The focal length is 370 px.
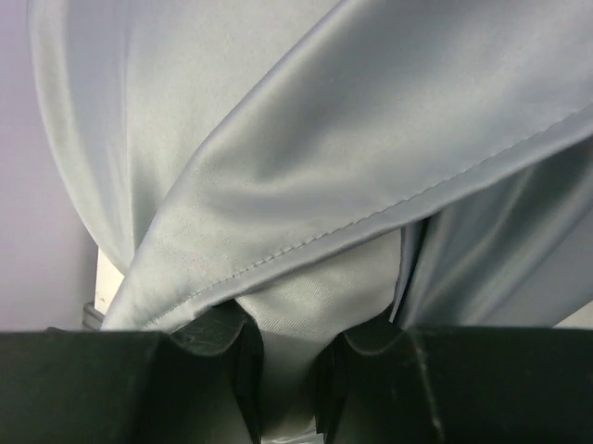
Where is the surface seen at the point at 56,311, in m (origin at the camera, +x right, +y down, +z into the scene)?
(-0.463, 0.177, 0.703)

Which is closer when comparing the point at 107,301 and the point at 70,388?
the point at 70,388

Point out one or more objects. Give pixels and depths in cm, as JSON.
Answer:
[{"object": "white pillow", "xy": [315, 296], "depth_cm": 8.2}]

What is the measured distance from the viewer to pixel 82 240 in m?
0.714

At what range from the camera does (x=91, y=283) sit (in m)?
0.745

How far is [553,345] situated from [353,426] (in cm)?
4.8

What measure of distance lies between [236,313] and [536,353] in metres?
0.069

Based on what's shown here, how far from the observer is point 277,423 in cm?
9.5

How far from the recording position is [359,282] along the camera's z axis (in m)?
0.083

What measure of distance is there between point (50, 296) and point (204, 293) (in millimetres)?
753

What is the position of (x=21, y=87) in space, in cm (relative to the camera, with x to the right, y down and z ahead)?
(-43.9, -21.5, 58.0)

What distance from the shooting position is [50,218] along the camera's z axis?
2.157 feet

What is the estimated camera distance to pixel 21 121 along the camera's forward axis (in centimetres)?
59.0

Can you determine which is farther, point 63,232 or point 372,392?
point 63,232

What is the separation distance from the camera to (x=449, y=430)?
0.033 metres

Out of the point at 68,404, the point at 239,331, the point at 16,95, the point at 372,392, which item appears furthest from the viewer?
the point at 16,95

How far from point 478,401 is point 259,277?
5.9 centimetres

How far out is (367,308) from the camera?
8.3cm
